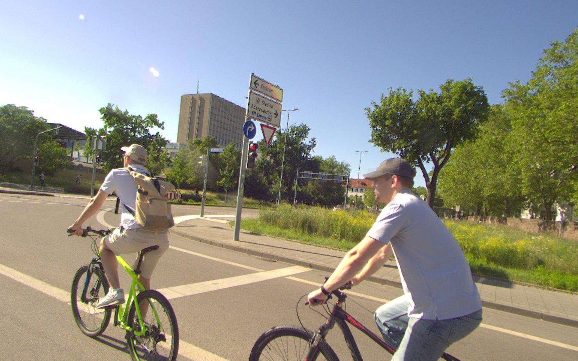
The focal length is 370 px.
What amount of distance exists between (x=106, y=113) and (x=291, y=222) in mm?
44336

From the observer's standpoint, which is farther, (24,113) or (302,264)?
(24,113)

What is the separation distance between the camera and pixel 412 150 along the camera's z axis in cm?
2481

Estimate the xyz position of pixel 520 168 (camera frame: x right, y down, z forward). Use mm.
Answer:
(22086, -1015, 36183)

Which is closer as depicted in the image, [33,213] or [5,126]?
[33,213]

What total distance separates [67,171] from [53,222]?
5117 cm

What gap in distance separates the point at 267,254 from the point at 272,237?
11.2ft

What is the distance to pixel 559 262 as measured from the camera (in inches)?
436

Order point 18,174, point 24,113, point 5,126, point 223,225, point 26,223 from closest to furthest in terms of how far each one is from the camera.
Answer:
point 26,223 → point 223,225 → point 5,126 → point 24,113 → point 18,174

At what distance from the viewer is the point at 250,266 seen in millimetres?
8669

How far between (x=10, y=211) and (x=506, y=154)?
4204cm

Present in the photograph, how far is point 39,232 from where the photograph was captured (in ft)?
31.3

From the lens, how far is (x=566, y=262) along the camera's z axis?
10.8m

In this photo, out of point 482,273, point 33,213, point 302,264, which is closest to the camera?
point 482,273

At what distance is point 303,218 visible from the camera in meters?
15.1

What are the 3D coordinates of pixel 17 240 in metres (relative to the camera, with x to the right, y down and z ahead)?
(-6.07, 1.29, 8.02)

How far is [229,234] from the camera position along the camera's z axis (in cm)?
1371

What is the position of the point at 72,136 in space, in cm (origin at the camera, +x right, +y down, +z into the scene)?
(-4270, -834, 7231)

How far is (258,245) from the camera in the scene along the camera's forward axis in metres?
11.5

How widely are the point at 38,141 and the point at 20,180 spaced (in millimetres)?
6526

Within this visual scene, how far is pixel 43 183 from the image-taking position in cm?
3954

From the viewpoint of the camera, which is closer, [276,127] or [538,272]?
[538,272]

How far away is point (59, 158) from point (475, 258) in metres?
51.7
